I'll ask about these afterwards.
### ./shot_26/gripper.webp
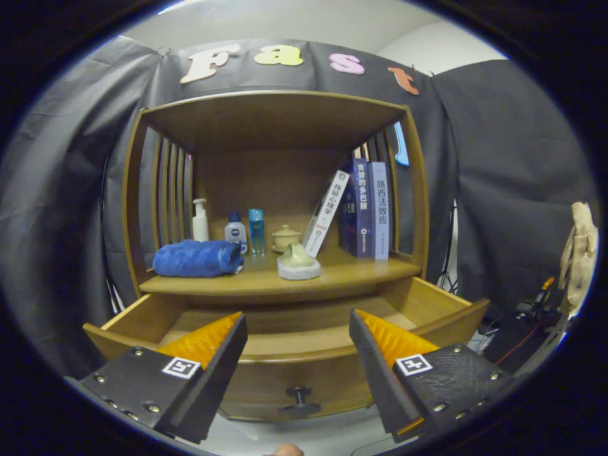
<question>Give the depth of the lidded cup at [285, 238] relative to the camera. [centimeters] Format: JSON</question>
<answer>{"value_cm": 54.6}</answer>
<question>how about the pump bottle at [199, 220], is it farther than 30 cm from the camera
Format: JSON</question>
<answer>{"value": true}</answer>
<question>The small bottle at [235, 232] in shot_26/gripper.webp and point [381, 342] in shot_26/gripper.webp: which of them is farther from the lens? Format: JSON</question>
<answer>{"value": "small bottle at [235, 232] in shot_26/gripper.webp"}</answer>
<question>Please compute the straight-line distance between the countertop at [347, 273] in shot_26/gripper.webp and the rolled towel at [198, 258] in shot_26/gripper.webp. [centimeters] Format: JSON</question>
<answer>{"value_cm": 27.3}</answer>
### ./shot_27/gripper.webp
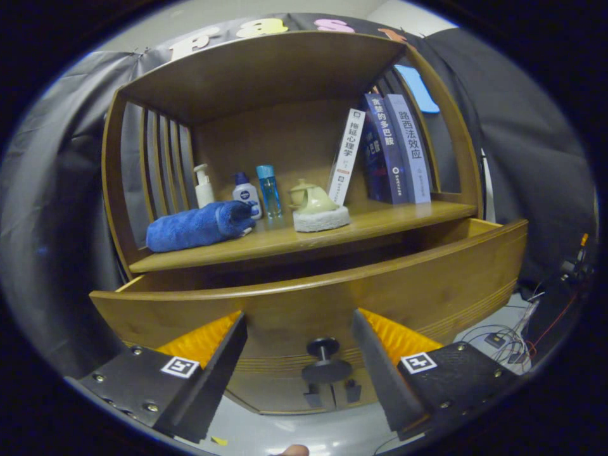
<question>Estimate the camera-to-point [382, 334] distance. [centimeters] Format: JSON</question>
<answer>{"value_cm": 10.3}</answer>
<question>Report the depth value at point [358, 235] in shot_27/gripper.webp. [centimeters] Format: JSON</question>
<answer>{"value_cm": 23.0}</answer>
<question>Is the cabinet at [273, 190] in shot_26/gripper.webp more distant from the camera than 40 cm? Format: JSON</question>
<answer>{"value": true}</answer>
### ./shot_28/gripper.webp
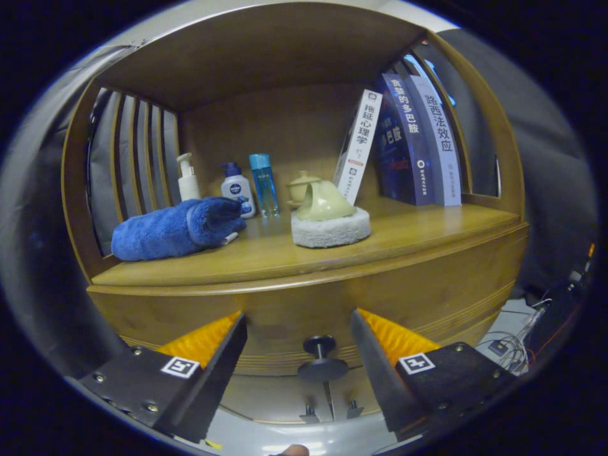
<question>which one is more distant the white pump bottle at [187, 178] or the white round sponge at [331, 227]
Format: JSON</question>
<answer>{"value": "white pump bottle"}</answer>
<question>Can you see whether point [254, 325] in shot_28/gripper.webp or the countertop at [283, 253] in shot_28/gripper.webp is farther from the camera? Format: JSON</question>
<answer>{"value": "countertop at [283, 253] in shot_28/gripper.webp"}</answer>
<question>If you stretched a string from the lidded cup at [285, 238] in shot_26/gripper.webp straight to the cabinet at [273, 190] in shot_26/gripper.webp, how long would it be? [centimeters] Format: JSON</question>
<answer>{"value_cm": 20.1}</answer>
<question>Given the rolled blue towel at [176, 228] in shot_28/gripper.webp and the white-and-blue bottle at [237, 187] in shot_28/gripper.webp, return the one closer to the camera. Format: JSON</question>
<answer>{"value": "rolled blue towel"}</answer>
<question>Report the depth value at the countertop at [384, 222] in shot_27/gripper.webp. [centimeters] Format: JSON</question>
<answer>{"value_cm": 24.4}</answer>
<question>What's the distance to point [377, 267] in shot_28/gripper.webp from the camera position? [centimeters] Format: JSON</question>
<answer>{"value_cm": 14.0}</answer>
